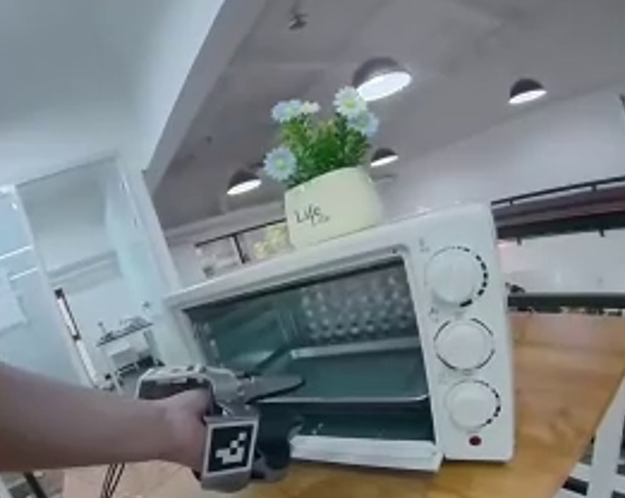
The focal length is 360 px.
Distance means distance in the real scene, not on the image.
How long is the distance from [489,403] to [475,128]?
18.115ft

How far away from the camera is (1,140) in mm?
2362

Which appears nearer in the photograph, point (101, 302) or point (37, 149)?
point (37, 149)

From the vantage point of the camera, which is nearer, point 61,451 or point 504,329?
point 61,451

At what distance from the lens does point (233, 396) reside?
325mm

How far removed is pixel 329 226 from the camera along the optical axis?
1.508ft

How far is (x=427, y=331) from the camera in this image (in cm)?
34.6

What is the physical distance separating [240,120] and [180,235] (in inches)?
73.54

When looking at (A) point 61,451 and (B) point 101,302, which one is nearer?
(A) point 61,451

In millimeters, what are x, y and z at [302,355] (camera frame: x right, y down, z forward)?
(-15, 199, 663)

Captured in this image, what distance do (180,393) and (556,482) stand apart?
0.402m

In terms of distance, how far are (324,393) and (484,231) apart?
29.6 centimetres

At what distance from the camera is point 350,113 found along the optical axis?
0.427m

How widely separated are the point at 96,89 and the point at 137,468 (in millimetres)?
3343

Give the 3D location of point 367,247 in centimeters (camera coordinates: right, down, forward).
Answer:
(5.3, -0.2, 36.2)

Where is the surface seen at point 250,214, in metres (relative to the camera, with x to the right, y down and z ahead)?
(-1.011, -0.592, 6.072)

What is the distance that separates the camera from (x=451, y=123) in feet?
17.270

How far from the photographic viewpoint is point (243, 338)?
0.591 meters

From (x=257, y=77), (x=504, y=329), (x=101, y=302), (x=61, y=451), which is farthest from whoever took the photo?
(x=257, y=77)

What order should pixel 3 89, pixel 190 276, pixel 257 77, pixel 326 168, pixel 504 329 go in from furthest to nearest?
1. pixel 190 276
2. pixel 257 77
3. pixel 3 89
4. pixel 326 168
5. pixel 504 329

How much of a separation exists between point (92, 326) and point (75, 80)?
2457 millimetres

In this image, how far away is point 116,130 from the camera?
296.2 centimetres

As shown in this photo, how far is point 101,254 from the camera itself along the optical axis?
11.277ft
